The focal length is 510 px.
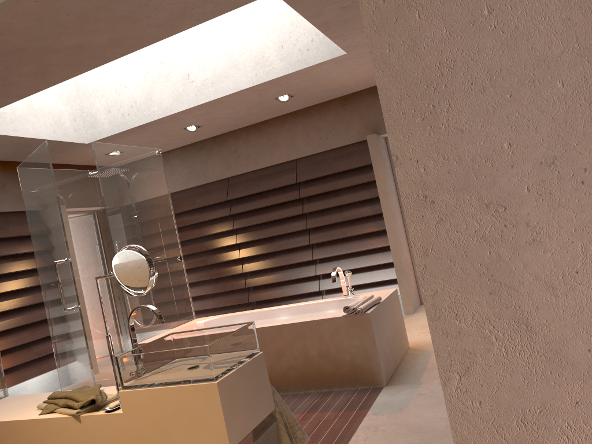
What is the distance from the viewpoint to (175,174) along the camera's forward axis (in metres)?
6.90

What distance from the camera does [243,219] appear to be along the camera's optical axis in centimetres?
651

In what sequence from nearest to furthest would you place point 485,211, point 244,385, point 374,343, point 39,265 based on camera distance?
point 485,211, point 244,385, point 374,343, point 39,265

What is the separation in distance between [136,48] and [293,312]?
2.46 metres

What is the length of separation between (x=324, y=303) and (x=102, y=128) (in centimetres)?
297

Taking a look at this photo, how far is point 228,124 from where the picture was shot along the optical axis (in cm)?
588

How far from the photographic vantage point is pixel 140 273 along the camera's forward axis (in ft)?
5.86

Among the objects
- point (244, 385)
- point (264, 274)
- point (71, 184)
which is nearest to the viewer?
point (244, 385)

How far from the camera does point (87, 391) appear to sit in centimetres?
222

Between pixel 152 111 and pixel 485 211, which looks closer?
pixel 485 211

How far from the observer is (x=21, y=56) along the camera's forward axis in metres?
3.09

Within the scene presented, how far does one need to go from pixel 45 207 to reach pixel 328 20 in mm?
2636

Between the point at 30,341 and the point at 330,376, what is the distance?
3.73 metres

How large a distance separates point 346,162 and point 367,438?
3.76 metres

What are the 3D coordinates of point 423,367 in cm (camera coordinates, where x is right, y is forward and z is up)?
(90, 362, -103)

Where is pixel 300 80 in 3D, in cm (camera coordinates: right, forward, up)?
(5, 477, 132)

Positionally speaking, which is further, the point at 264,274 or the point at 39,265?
the point at 264,274

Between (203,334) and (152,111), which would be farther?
(152,111)

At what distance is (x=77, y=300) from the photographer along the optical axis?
389cm

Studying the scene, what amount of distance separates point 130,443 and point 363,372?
1918mm

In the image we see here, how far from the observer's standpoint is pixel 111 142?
18.3 ft

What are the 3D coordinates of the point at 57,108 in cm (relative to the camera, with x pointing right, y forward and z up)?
(-240, 515, 114)

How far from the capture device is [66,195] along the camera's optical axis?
499 cm
